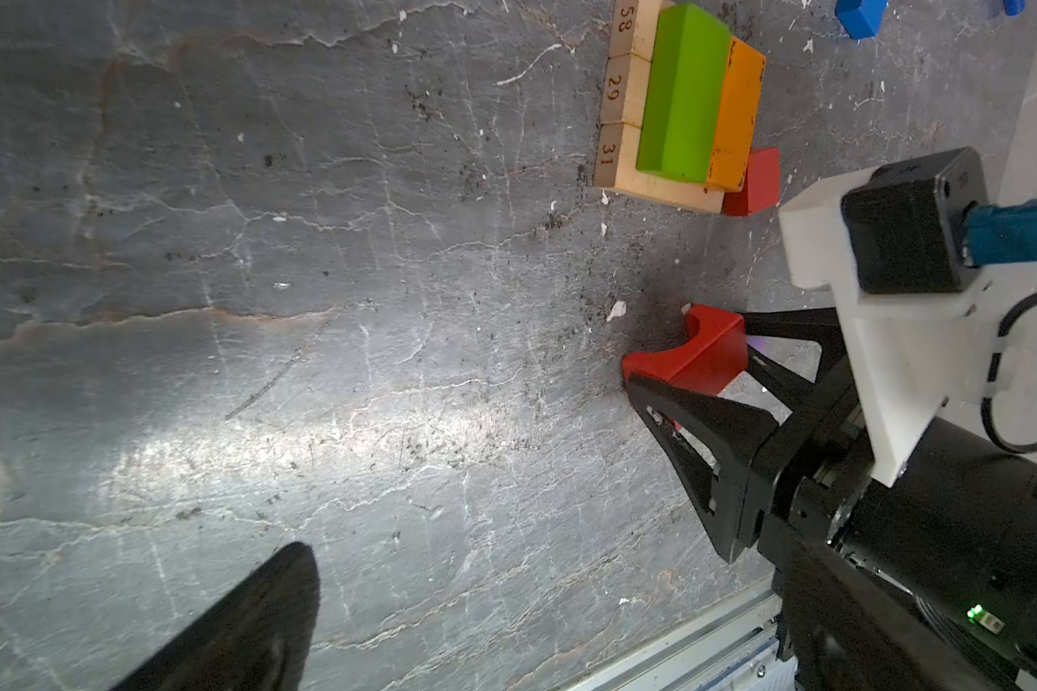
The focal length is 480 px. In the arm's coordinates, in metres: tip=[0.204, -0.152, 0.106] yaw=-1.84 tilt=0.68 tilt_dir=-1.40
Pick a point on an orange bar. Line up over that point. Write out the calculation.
Orange bar: at (737, 115)
Where the gripper would land: (385, 404)
Offset right in the image ~ 0.150 m
Offset up in the image ~ 0.102 m
Image right, in the arm's axes = (cos(yaw), sin(yaw)) = (cos(-1.84), sin(-1.84)) = (-0.266, -0.964)
Image up, in the arm's axes = (-sin(yaw), cos(yaw)) = (0.964, -0.266)
Move = offset right * image right + offset up * image up = 0.150 * (-0.266, -0.964) + 0.102 * (0.964, -0.266) = (0.058, -0.172) m
Goal = tip + move = (0.204, -0.152) + (0.058, -0.172) = (0.262, -0.324) m
Length of the move = sqrt(0.058**2 + (-0.172)**2) = 0.182 m
Lined up before moving (within 0.02 m)? 0.182 >= 0.02, so no
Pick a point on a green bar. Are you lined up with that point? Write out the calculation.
Green bar: at (676, 133)
Where the gripper would land: (385, 404)
Offset right in the image ~ 0.110 m
Offset up in the image ~ 0.091 m
Image right, in the arm's axes = (cos(yaw), sin(yaw)) = (cos(-1.84), sin(-1.84)) = (-0.266, -0.964)
Image up, in the arm's axes = (-sin(yaw), cos(yaw)) = (0.964, -0.266)
Move = offset right * image right + offset up * image up = 0.110 * (-0.266, -0.964) + 0.091 * (0.964, -0.266) = (0.058, -0.130) m
Goal = tip + move = (0.204, -0.152) + (0.058, -0.130) = (0.262, -0.282) m
Length of the move = sqrt(0.058**2 + (-0.130)**2) = 0.142 m
Lined up (within 0.02 m)? 0.142 >= 0.02, so no
